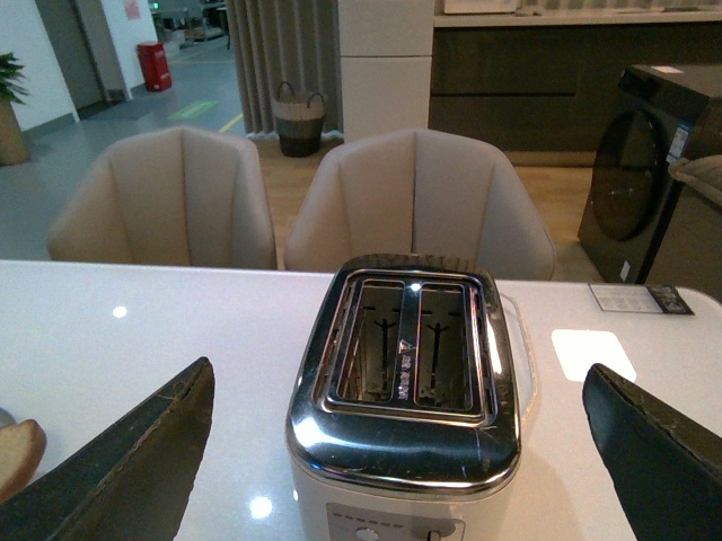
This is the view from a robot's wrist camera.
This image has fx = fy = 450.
### How much should the claw move across and up or down to aim at the toaster @ (406, 383)? Use meters.
Approximately 0.023 m right and 0.150 m down.

### Would the gripper still be short of the toaster @ (406, 383) after advancing 0.4 m in the direction it points? True or false?
false

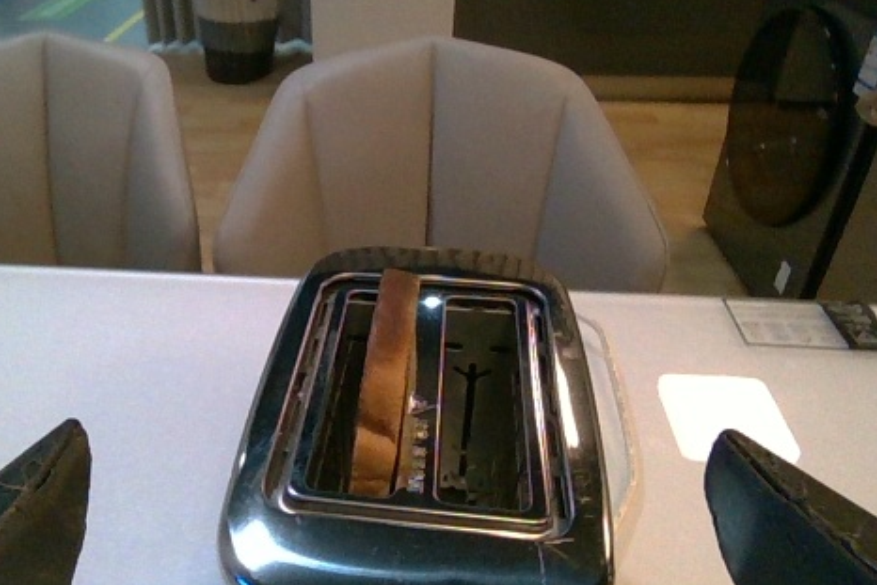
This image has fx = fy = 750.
### How much should the claw move across and up or down to aim at the toaster @ (418, 567)? Use meters.
Approximately 0.022 m right and 0.150 m down.

### Would the gripper still be short of the toaster @ (418, 567) after advancing 0.061 m in the direction it points? True or false?
true

